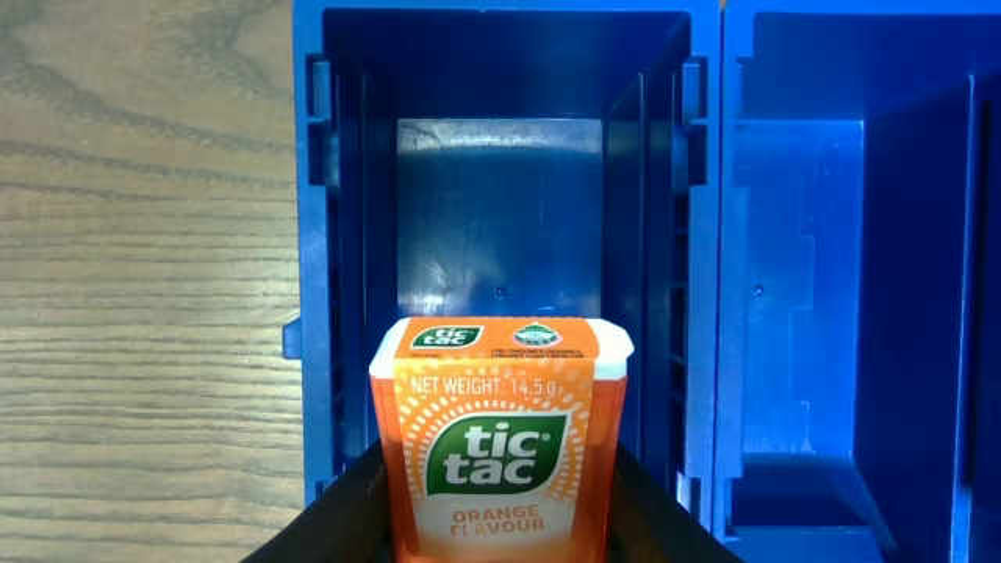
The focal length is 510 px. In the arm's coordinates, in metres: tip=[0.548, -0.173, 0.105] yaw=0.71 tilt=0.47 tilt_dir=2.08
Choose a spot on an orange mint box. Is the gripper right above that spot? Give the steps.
Orange mint box: at (498, 388)
Where the gripper would land: (490, 470)
Offset right in the picture ≈ 0.000 m
Offset up in the picture ≈ 0.023 m
Picture right, in the arm's axes = (cos(yaw), sin(yaw)) = (cos(0.71), sin(0.71)) = (0.758, 0.652)
Picture up, in the arm's axes = (-sin(yaw), cos(yaw)) = (-0.652, 0.758)
Move = offset right × picture right + offset up × picture up = 0.000 × (0.758, 0.652) + 0.023 × (-0.652, 0.758) = (-0.015, 0.017) m
Goal = tip + move = (0.548, -0.173) + (-0.015, 0.017) = (0.533, -0.156) m
Length of the move = √((-0.015)² + 0.017²) = 0.023 m
Lined up (within 0.02 m)? 0.023 ≥ 0.02, so no
